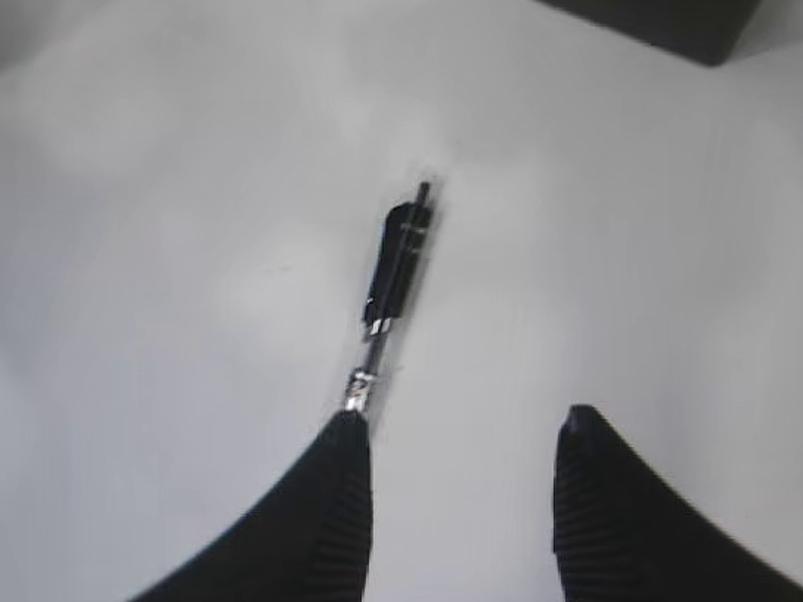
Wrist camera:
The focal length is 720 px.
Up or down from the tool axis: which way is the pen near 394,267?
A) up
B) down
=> B) down
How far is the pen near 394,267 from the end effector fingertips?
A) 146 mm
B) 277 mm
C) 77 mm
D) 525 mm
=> A) 146 mm
